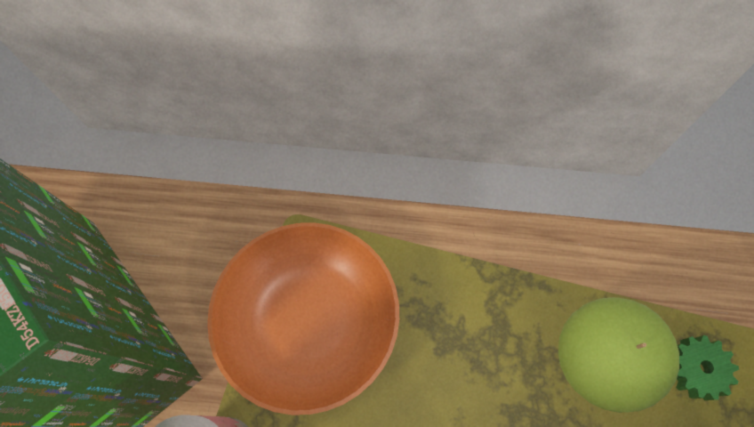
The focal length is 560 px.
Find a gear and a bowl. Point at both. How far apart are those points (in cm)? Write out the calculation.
Gear: pixel (712, 371), depth ~ 42.0 cm
Bowl: pixel (303, 318), depth ~ 44.9 cm
Difference across the image ~ 31.3 cm
Depth difference = 44.9 - 42.0 = 2.9 cm
Straight-line distance = sqrt(difference across the image**2 + depth difference**2) = sqrt(31.3**2 + 2.9**2) = 31.4 cm
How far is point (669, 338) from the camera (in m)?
0.378
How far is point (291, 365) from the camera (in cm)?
43.7
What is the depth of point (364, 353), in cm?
43.1
